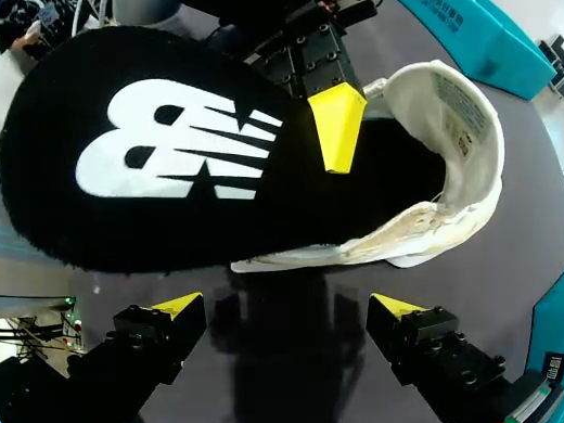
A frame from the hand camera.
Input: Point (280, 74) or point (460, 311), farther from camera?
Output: Point (460, 311)
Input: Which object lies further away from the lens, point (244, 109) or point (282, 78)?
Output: Point (282, 78)
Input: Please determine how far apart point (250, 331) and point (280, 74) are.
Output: ~7.8 inches
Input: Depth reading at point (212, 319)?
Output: ~7.3 inches
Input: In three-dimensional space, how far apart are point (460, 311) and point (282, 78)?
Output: ~10.7 inches
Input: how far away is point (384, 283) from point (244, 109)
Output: ~7.5 inches
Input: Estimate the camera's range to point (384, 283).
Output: ~7.4 inches
